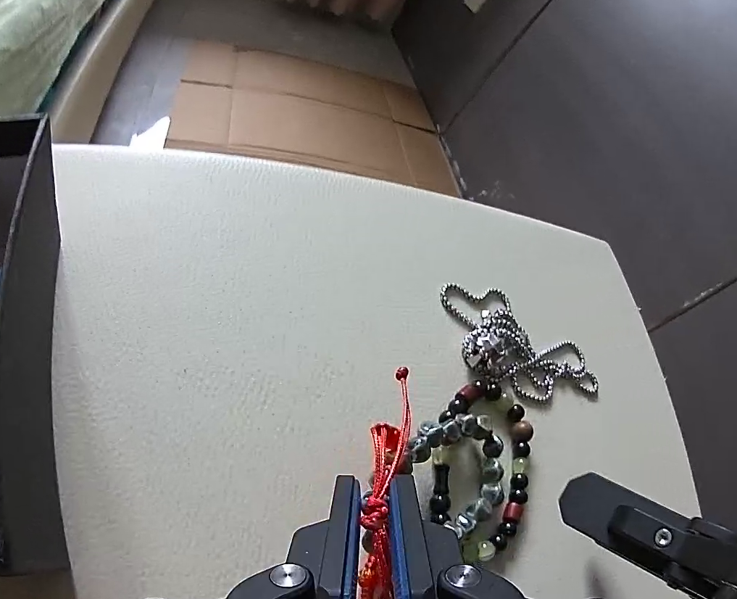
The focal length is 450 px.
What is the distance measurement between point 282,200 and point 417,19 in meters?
1.469

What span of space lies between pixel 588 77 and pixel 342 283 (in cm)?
81.5

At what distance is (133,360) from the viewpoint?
130 mm

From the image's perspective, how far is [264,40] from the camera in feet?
3.651

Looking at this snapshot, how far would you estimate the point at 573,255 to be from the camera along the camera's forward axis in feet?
0.908

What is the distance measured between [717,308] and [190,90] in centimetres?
108.1

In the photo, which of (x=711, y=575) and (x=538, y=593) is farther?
(x=538, y=593)

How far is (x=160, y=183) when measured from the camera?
171 mm

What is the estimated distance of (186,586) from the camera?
0.101 metres

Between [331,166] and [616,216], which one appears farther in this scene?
[331,166]

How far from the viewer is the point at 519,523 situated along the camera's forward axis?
0.158 metres

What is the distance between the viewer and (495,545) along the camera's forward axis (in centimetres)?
14.6

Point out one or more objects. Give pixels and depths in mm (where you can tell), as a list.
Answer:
- beaded bracelets [477,471]
- black box [30,333]: 89 mm
- table [222,303]: 155 mm
- red cord bracelet [382,507]

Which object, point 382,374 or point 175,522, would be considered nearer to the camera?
point 175,522

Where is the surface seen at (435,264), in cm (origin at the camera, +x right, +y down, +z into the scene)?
(3.2, -1.7, 21.3)

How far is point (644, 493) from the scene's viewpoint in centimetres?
19.7

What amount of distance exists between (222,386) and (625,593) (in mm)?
213

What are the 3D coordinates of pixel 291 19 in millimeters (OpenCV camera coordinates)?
(-246, -932, 1244)
